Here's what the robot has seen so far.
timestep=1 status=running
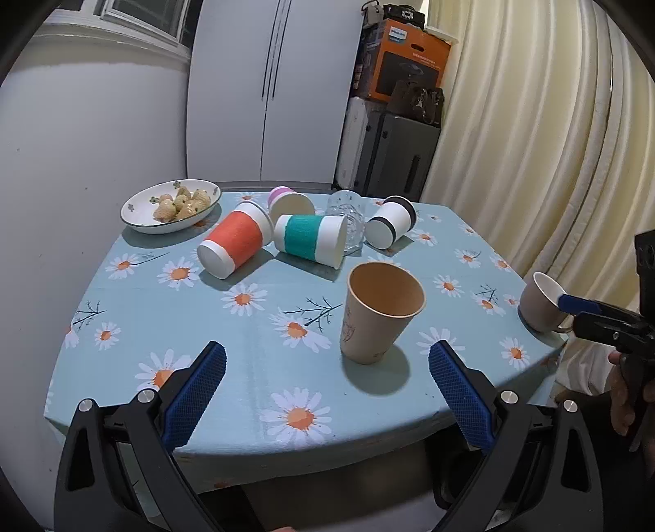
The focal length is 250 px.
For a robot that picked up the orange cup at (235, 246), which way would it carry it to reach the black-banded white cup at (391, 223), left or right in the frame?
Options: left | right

right

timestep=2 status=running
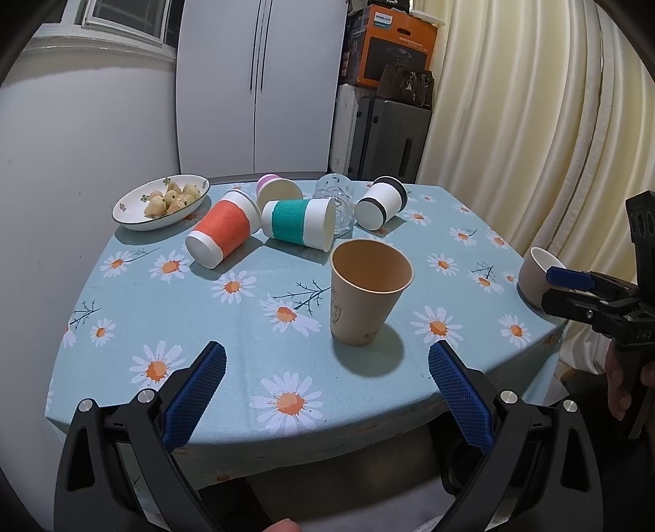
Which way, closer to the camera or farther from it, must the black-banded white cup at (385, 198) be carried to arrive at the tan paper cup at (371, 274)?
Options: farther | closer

closer

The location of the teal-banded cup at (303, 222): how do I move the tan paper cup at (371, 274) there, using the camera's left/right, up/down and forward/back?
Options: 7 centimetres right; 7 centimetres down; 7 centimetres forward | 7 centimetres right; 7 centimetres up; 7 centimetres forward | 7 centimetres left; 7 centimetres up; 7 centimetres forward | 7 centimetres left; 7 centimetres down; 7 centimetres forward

7 centimetres left; 7 centimetres up; 7 centimetres forward

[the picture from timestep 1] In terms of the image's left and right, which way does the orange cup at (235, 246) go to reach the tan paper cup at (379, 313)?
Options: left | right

right

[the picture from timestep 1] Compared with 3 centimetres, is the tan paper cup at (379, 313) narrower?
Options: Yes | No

No

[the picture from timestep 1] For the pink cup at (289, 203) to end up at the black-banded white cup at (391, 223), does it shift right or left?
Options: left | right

right

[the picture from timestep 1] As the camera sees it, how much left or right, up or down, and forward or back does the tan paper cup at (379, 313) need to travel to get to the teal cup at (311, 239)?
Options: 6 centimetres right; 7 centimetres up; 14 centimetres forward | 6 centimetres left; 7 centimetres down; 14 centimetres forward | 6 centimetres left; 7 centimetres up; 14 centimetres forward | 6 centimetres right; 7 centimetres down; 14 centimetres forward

6 centimetres left; 7 centimetres up; 14 centimetres forward

